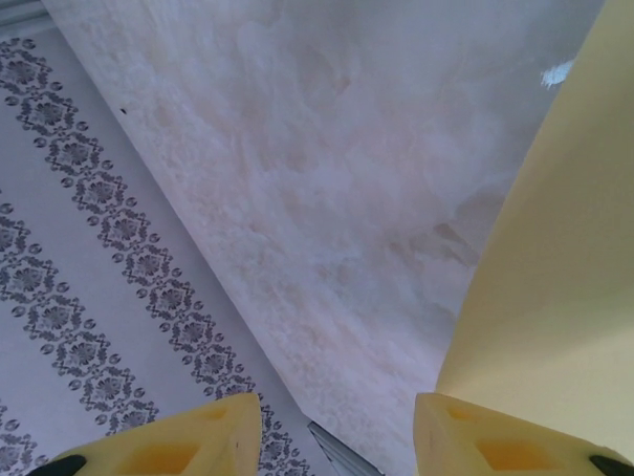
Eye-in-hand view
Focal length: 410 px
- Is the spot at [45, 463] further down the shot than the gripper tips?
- Yes.
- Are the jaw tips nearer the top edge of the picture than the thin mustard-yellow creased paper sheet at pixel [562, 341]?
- No.
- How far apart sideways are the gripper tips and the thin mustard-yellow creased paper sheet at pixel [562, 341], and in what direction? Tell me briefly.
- Should be 7.1 centimeters to the right.
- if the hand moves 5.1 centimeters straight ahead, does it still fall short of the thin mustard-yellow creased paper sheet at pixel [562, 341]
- No
